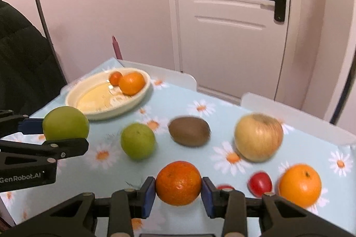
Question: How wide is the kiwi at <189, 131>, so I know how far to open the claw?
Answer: 0.063 meters.

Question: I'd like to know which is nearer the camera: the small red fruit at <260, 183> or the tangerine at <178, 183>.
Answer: The tangerine.

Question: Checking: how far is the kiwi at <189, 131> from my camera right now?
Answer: 0.284 meters.

